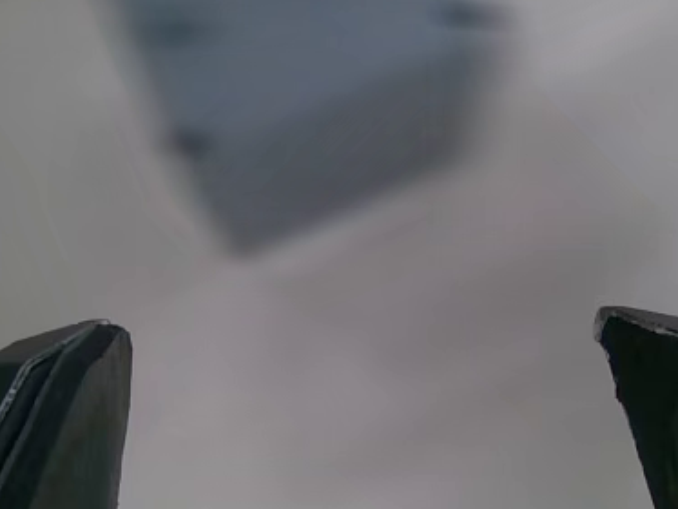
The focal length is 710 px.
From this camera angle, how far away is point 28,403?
0.220ft

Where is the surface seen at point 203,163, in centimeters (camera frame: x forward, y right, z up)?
(15.5, -3.0, 2.0)

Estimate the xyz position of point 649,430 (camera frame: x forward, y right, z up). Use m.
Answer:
(0.089, 0.039, -0.022)

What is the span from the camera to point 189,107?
158mm

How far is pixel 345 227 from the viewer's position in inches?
7.94

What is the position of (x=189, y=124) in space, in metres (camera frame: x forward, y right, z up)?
(0.157, -0.033, 0.029)

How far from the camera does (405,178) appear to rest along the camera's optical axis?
202 millimetres

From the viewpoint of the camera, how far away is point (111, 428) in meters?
0.080

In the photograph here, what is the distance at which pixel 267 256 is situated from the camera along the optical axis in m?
0.198

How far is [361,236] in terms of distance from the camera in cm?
20.0

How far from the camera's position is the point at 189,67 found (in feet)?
0.530

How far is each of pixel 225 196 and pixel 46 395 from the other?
106 mm

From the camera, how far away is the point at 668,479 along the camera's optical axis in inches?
3.33
